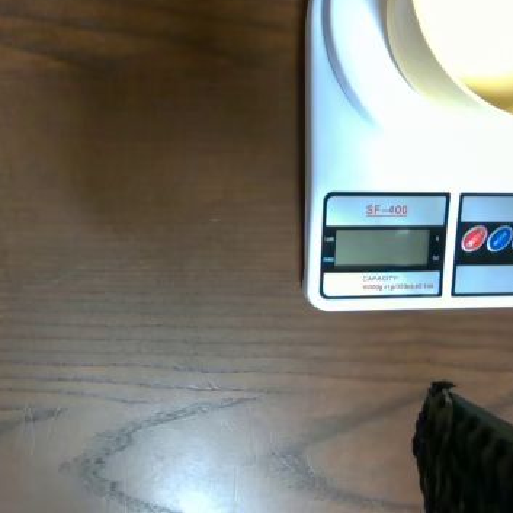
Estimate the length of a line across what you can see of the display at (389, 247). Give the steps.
True span ≈ 5.0 cm
Edge pixels: (336, 247), (427, 247)
Span in pixels = 427 − 336 = 91 px
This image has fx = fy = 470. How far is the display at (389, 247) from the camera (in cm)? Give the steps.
Distance from the camera = focal length × true span / span in pixels = 470 × 5.0 / 91 = 25.8 cm
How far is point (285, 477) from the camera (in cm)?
26.3
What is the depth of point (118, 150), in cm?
24.9
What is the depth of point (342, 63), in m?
0.225
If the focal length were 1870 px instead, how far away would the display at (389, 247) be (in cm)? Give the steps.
Distance from the camera = focal length × true span / span in pixels = 1870 × 5.0 / 91 = 102.7 cm
